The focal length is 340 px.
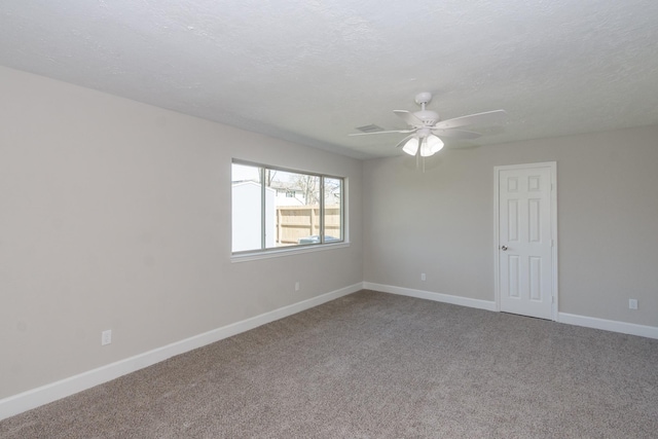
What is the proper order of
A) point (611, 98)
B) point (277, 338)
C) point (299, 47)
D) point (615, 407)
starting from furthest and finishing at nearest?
point (277, 338) → point (611, 98) → point (615, 407) → point (299, 47)

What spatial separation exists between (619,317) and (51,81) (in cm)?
615

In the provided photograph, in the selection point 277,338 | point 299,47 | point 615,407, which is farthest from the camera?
point 277,338

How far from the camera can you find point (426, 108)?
320 centimetres

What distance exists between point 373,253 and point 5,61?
5.16 meters

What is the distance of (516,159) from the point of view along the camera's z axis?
186 inches

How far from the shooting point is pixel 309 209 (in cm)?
539

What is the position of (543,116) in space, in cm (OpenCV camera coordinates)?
(220, -106, 354)

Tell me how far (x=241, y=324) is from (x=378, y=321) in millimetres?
1724

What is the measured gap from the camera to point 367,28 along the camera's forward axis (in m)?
1.88

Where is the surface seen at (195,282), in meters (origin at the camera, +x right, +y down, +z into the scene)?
(-1.39, 0.65, 3.60)

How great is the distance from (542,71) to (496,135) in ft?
6.50

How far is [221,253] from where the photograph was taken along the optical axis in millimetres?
3848

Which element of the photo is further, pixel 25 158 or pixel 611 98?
pixel 611 98

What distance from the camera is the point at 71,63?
7.60 feet

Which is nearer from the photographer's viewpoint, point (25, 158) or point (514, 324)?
point (25, 158)

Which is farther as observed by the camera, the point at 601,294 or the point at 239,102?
the point at 601,294

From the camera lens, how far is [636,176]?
3980 mm

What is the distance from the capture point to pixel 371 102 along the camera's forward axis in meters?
3.08

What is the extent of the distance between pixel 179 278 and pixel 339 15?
2808 mm

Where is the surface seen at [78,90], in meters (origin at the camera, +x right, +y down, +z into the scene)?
(-1.97, -1.01, 2.72)

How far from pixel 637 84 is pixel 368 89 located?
6.87 feet

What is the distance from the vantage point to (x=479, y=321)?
4.46 meters
